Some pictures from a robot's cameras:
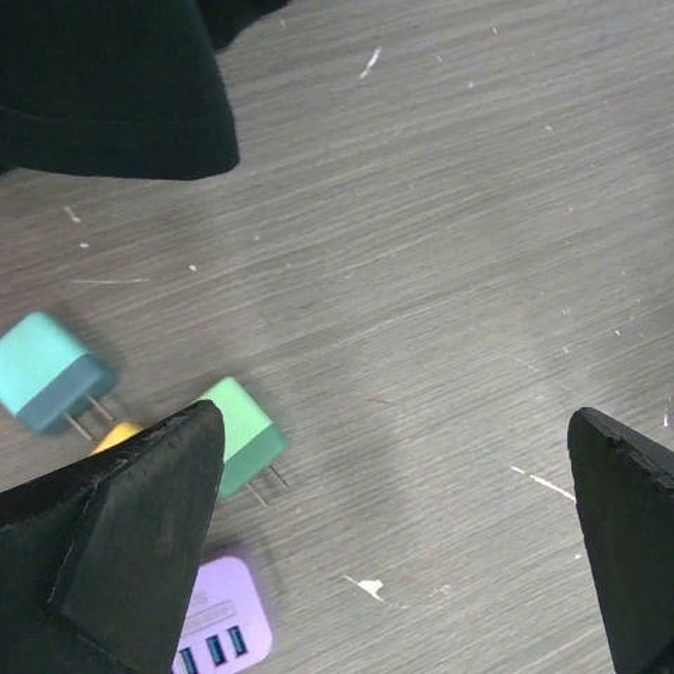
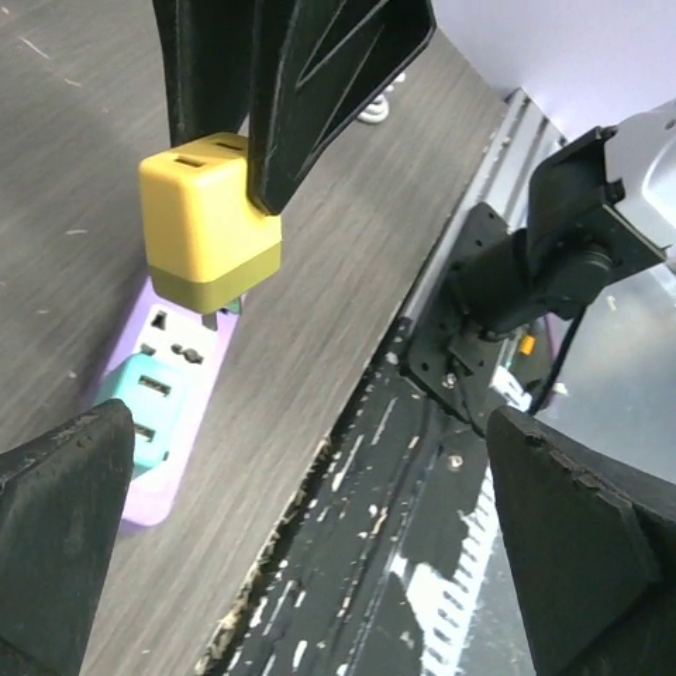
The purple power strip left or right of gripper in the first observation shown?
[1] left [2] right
[1] left
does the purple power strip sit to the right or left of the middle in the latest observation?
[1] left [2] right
[1] left
